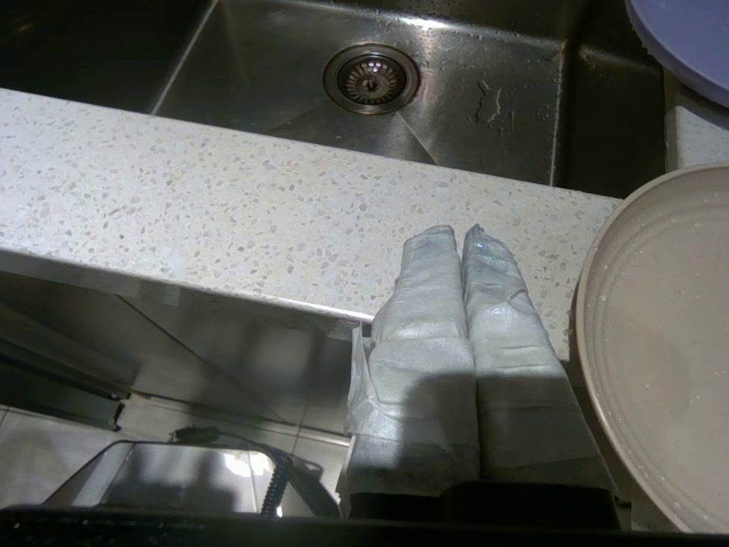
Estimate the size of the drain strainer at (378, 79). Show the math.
Real size ≈ 11.4 cm
Opposite edges: (323, 79), (418, 79)
Size in pixels = 418 − 323 = 95 px
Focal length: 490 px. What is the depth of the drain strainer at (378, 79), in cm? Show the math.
Distance = focal length × real size ÷ size in pixels = 490 × 11.4 ÷ 95 = 58.8 cm
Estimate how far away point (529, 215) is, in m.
0.262
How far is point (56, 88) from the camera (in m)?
0.426
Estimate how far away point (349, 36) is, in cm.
61.3
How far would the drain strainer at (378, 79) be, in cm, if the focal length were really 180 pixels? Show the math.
Distance = focal length × real size ÷ size in pixels = 180 × 11.4 ÷ 95 = 21.6 cm
